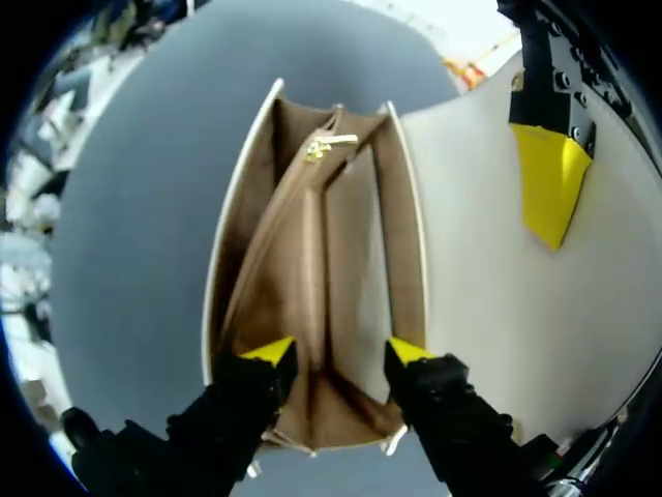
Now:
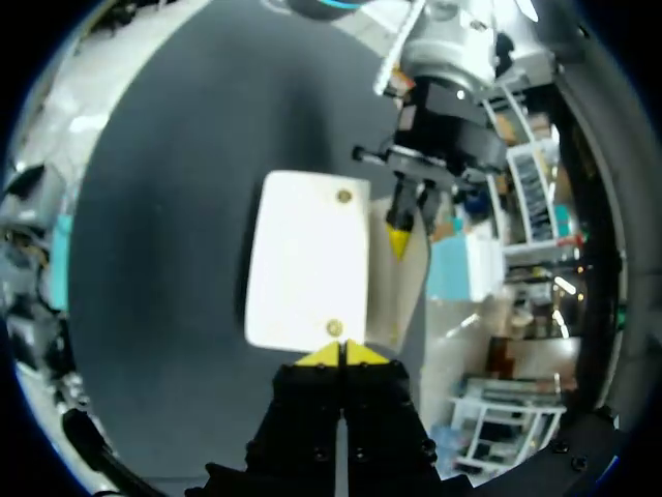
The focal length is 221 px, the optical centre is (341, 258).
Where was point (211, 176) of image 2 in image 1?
[190, 147]
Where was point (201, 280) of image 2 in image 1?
[160, 280]
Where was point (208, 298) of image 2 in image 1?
[167, 306]
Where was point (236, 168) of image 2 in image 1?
[224, 134]
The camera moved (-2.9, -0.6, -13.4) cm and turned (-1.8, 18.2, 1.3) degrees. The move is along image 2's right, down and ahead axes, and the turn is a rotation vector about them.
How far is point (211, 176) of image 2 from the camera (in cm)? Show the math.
Match in image 1: (190, 147)
Lens distortion: too large to triangulate
Depth ≈ 23.8 cm
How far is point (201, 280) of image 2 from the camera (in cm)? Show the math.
Match in image 1: (160, 280)
Lens distortion: too large to triangulate
Depth ≈ 22.2 cm
